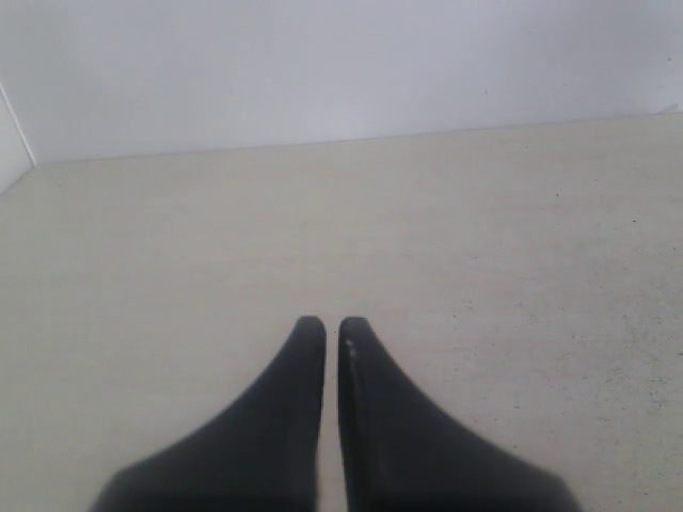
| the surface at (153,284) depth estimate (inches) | 17.9 |
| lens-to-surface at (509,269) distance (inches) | 16.2 |
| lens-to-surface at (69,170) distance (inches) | 27.0 |
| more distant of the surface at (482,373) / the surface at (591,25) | surface at (591,25) |
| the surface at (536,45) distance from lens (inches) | 24.7 |
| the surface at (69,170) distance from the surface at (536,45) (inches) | 23.7 |
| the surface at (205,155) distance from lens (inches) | 26.7 |
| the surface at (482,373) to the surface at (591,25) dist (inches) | 18.8 |
